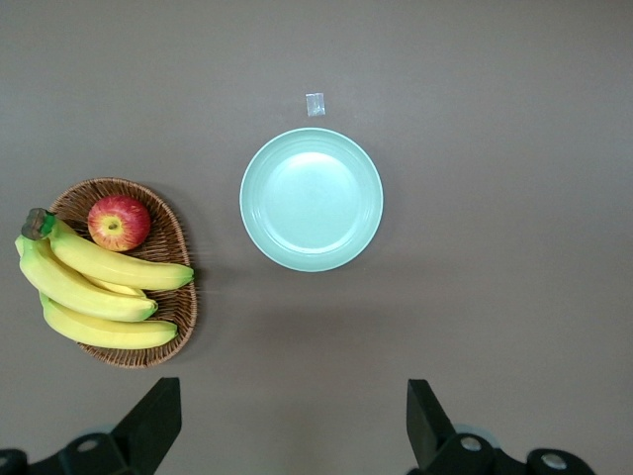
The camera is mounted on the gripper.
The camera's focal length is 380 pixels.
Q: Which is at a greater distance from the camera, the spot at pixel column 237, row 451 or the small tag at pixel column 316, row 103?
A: The spot at pixel column 237, row 451
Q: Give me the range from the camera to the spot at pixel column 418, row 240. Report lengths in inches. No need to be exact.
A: 22 in
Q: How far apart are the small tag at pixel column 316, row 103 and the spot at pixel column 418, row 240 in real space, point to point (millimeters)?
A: 244 mm
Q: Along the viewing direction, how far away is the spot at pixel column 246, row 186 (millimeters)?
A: 526 mm
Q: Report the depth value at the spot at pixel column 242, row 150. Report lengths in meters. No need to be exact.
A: 0.54 m
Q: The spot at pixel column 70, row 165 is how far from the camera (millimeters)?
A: 551 mm
